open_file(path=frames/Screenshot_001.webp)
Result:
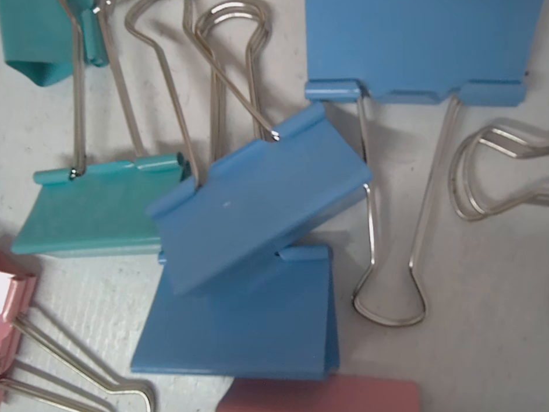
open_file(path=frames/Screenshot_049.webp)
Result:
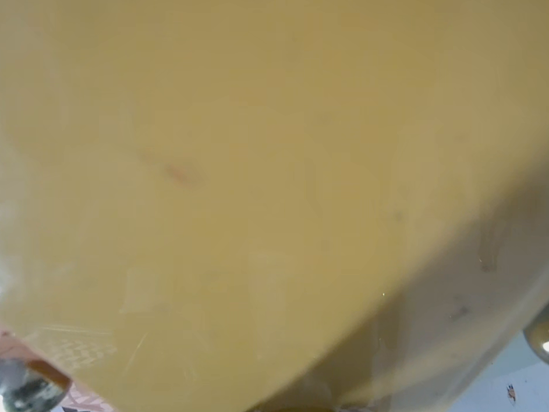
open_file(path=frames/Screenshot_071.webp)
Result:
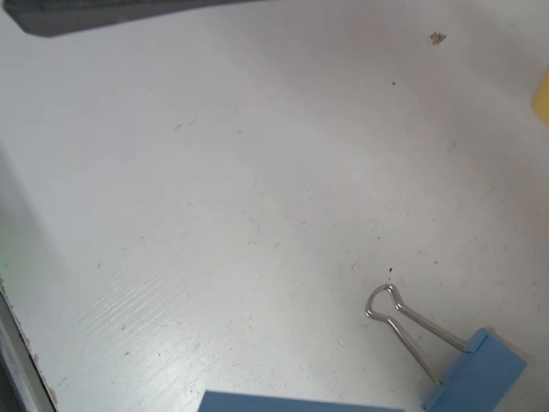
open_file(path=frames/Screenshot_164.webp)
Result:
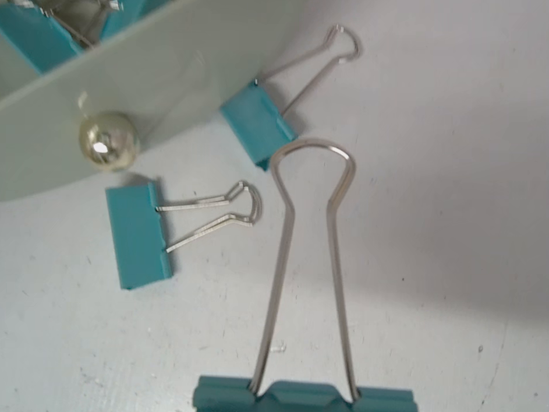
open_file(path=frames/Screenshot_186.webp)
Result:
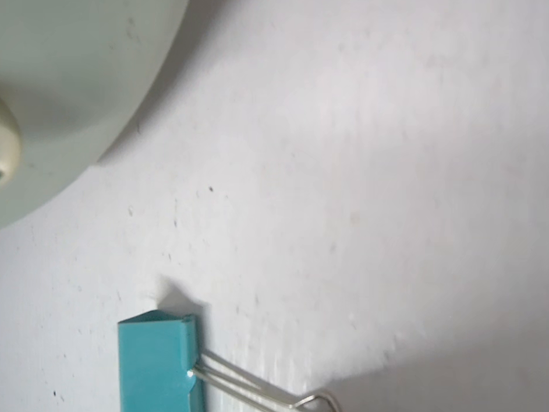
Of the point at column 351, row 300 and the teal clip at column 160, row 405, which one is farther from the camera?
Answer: The teal clip at column 160, row 405
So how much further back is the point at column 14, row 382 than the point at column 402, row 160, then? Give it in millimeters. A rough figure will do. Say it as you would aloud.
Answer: One hundred sixty-two millimetres
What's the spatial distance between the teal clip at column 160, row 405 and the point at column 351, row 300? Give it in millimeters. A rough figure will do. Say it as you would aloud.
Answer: Sixty-five millimetres
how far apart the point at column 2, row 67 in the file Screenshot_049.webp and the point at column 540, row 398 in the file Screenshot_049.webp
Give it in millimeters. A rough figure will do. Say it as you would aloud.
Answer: Two hundred fifty-four millimetres
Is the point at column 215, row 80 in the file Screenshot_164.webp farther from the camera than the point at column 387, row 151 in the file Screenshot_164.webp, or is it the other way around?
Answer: The point at column 387, row 151 in the file Screenshot_164.webp
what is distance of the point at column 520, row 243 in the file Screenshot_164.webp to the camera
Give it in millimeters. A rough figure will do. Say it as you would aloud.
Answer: One hundred seventy-four millimetres
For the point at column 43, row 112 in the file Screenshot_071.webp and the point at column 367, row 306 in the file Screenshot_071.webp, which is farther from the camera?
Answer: The point at column 43, row 112 in the file Screenshot_071.webp
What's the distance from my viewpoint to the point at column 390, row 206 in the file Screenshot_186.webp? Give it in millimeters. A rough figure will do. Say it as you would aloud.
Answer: Seventy-six millimetres
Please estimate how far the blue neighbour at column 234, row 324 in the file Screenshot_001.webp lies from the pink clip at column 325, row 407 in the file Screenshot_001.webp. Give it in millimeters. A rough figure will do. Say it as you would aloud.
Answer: Twenty-eight millimetres
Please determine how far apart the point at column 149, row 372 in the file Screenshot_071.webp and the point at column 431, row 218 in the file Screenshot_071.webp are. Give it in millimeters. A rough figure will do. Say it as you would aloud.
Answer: One hundred eighty-four millimetres
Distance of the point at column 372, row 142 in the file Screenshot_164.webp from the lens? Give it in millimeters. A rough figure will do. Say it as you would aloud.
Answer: One hundred ninety millimetres
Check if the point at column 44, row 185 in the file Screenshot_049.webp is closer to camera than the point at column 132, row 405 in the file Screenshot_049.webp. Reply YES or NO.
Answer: YES
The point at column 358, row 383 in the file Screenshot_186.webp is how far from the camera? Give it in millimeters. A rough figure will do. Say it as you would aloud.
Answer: Eighty-three millimetres
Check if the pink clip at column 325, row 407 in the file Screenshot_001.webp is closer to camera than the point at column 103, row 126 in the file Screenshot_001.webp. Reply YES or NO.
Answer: YES
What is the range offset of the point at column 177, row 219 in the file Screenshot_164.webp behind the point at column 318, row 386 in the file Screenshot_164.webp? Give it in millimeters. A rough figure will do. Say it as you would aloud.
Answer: One hundred twenty-seven millimetres
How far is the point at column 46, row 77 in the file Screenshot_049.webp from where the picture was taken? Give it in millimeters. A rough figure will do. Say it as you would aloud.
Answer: Forty-four millimetres
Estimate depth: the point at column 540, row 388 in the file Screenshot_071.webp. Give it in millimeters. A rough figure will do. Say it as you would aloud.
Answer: Two hundred three millimetres
